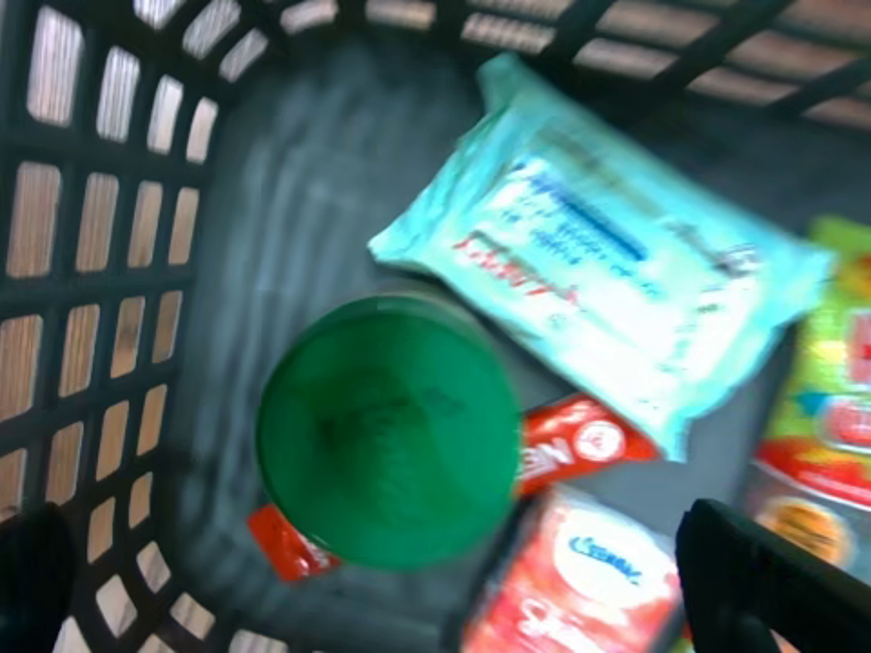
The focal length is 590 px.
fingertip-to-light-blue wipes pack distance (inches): 5
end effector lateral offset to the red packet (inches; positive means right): +3
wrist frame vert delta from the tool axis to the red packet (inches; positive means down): +4
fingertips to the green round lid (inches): 2
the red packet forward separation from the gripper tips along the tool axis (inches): 3
